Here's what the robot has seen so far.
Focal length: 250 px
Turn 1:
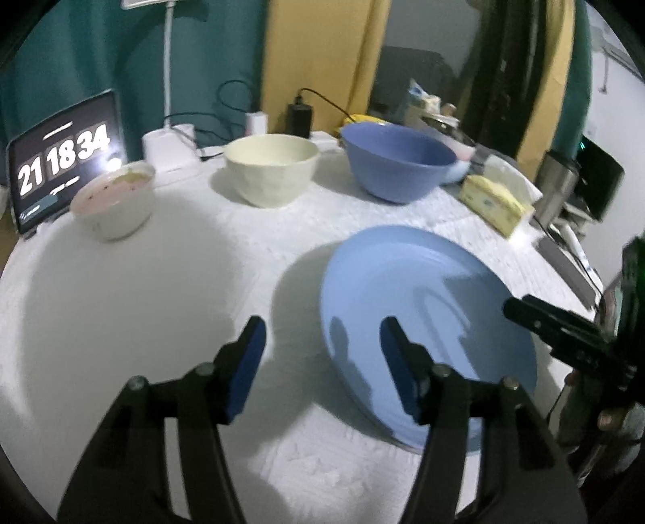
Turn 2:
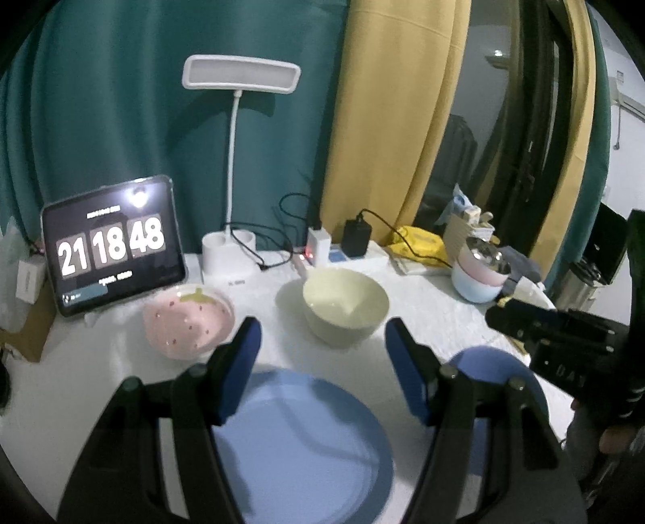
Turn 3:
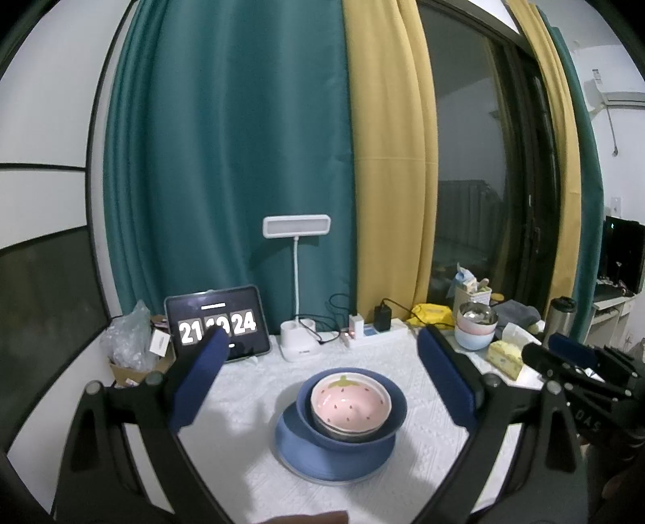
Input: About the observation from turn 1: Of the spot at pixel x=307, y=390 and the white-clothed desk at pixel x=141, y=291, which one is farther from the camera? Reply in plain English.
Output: Out of the white-clothed desk at pixel x=141, y=291 and the spot at pixel x=307, y=390, the one further from the camera is the white-clothed desk at pixel x=141, y=291.
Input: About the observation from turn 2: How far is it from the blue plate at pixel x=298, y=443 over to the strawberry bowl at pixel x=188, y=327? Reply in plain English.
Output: Straight-line distance, the blue plate at pixel x=298, y=443 to the strawberry bowl at pixel x=188, y=327: 20.8 cm.
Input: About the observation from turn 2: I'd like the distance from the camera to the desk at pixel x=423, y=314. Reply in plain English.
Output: The desk at pixel x=423, y=314 has a depth from the camera of 40.0 cm.
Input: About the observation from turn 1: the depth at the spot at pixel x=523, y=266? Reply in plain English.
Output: From the lens, the spot at pixel x=523, y=266 is about 26.7 cm away.
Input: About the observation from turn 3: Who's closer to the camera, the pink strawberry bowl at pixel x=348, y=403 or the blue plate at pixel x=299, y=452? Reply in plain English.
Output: Between the pink strawberry bowl at pixel x=348, y=403 and the blue plate at pixel x=299, y=452, the lens is nearest to the blue plate.
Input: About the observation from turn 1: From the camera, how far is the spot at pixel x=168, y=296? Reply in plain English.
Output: The z-distance from the camera to the spot at pixel x=168, y=296 is 18.3 cm.
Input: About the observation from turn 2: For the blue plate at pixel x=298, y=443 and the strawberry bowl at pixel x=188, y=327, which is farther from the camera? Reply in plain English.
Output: From the camera's viewpoint, the farther of the blue plate at pixel x=298, y=443 and the strawberry bowl at pixel x=188, y=327 is the strawberry bowl.
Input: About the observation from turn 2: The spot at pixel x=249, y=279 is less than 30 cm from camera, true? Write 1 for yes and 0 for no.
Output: 0
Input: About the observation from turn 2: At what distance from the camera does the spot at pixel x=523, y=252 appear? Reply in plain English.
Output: The depth of the spot at pixel x=523, y=252 is 91.8 cm.
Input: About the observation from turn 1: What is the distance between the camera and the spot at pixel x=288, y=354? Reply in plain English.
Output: The distance from the camera to the spot at pixel x=288, y=354 is 16.5 cm.
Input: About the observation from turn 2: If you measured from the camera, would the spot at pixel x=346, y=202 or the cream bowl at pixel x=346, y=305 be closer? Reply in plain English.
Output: Between the spot at pixel x=346, y=202 and the cream bowl at pixel x=346, y=305, the one that comes first in depth is the cream bowl at pixel x=346, y=305.
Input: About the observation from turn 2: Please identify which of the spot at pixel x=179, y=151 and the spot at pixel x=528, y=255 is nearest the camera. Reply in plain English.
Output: Of the spot at pixel x=179, y=151 and the spot at pixel x=528, y=255, the one in front from the camera's view is the spot at pixel x=179, y=151.
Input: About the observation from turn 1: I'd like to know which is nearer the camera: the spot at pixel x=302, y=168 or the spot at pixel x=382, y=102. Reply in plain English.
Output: Measured from the camera, the closer of the spot at pixel x=302, y=168 and the spot at pixel x=382, y=102 is the spot at pixel x=302, y=168.
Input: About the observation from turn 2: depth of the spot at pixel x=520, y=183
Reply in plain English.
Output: The spot at pixel x=520, y=183 lies at roughly 80.2 cm from the camera.
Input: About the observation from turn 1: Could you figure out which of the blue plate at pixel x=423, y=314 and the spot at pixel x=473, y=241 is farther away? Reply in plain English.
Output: Of the blue plate at pixel x=423, y=314 and the spot at pixel x=473, y=241, the more remote from the camera is the spot at pixel x=473, y=241.
